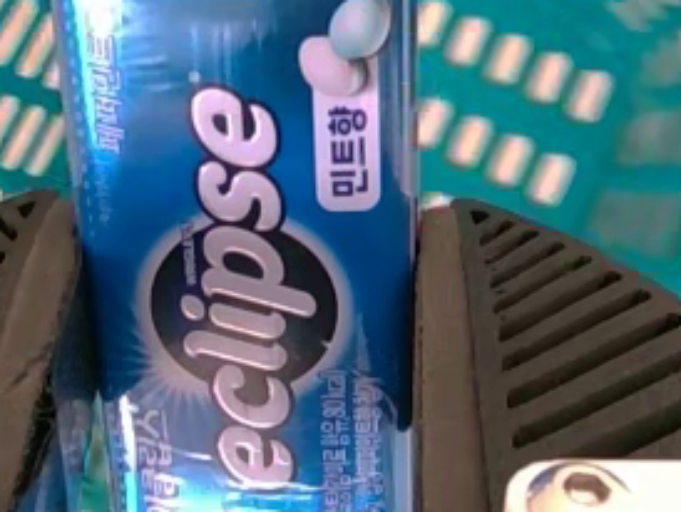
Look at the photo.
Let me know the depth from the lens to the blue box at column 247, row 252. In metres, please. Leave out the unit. 0.108
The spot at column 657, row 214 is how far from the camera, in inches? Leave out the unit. 11.5
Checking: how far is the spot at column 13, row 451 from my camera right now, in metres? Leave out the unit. 0.082
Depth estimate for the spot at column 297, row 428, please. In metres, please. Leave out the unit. 0.117
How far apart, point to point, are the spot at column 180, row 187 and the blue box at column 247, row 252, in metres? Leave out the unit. 0.010
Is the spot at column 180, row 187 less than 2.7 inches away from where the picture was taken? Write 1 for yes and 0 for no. 0
